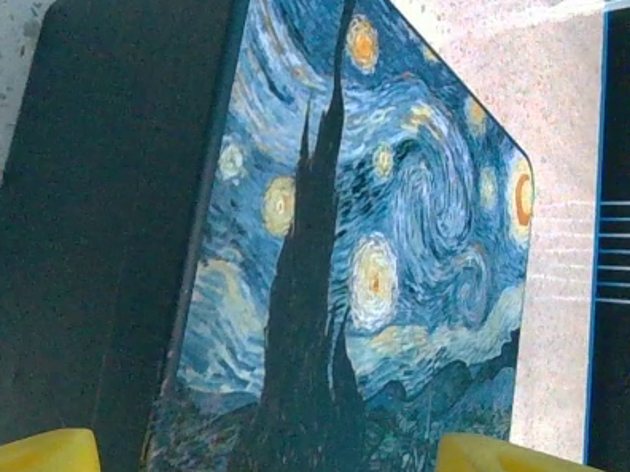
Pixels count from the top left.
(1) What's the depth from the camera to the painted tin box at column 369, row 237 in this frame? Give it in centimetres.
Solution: Close to 14.5 cm.
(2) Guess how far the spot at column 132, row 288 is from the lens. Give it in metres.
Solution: I'd estimate 0.106 m.
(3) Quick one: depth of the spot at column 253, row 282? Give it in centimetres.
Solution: It's 11.3 cm away.
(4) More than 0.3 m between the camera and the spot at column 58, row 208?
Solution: nope
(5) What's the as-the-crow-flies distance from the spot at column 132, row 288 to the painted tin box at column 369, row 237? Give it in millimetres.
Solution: approx 60 mm
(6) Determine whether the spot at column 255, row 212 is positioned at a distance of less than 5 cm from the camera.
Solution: nope
